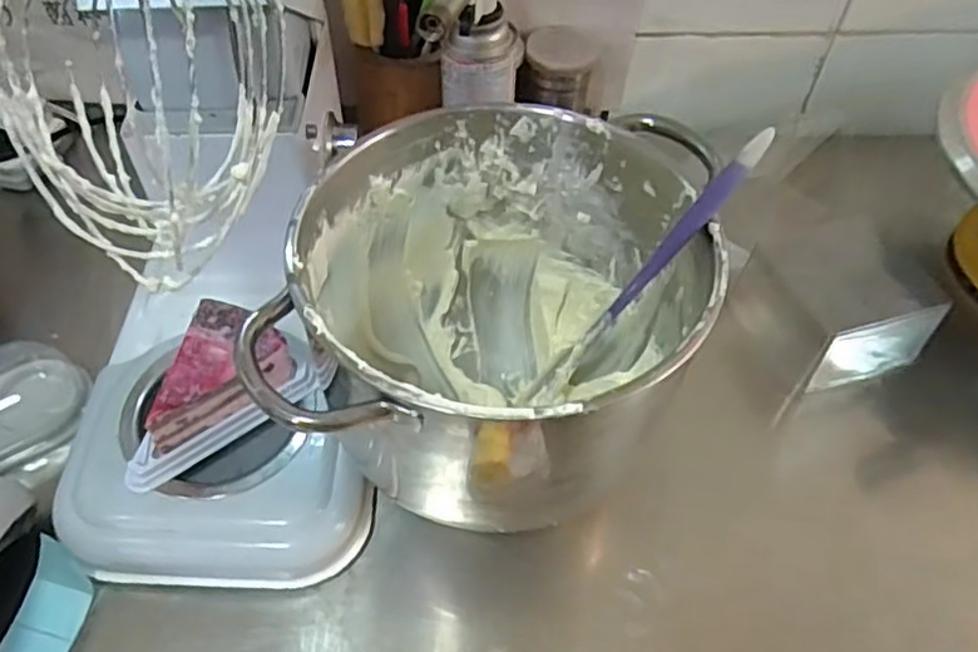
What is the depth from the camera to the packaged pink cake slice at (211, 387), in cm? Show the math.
Opposite edges: (235, 305), (143, 492)
Real size parallel to the image plane ≈ 14.8 cm
Size in pixels = √((235 − 143)² + (492 − 305)²) = 208 px
Focal length ≈ 740 px
Distance = focal length × real size / size in pixels = 740 × 14.8 / 208 = 52.7 cm
